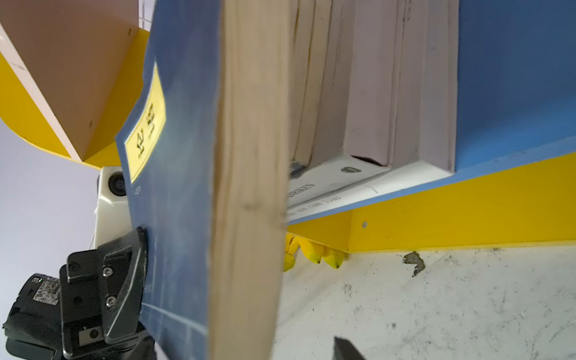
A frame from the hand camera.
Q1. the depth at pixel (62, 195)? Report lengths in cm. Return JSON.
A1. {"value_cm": 68}

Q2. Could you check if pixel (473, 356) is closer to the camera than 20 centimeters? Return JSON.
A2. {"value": false}

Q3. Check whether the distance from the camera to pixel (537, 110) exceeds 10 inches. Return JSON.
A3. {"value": false}

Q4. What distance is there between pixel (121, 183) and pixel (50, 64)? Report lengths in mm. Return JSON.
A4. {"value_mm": 104}

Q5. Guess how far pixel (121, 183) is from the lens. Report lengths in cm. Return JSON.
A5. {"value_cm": 25}

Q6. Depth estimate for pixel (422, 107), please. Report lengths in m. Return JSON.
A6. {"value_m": 0.19}

